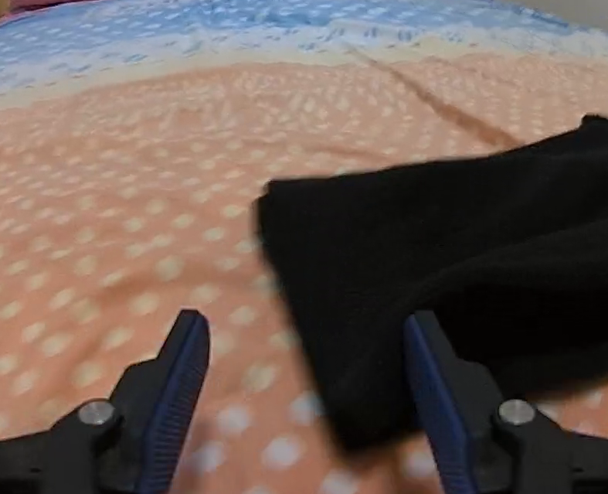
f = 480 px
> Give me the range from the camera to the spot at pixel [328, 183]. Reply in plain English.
In camera coordinates, the spot at pixel [328, 183] has a depth of 225mm.
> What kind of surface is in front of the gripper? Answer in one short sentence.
It is a patterned cloth with light dots on a peach background, like a bedspread.
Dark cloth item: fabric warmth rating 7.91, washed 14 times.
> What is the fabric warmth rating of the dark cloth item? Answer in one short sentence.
Its fabric warmth rating is 7.91.
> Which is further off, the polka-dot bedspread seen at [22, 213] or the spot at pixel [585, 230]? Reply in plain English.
Between the polka-dot bedspread seen at [22, 213] and the spot at pixel [585, 230], the one lying at greater depth is the polka-dot bedspread seen at [22, 213].
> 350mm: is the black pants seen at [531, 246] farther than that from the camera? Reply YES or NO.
NO
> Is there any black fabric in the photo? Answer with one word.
Yes
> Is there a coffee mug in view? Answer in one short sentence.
No, there is no coffee mug in view.
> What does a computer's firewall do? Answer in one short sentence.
It filters network traffic to block unwanted connections.
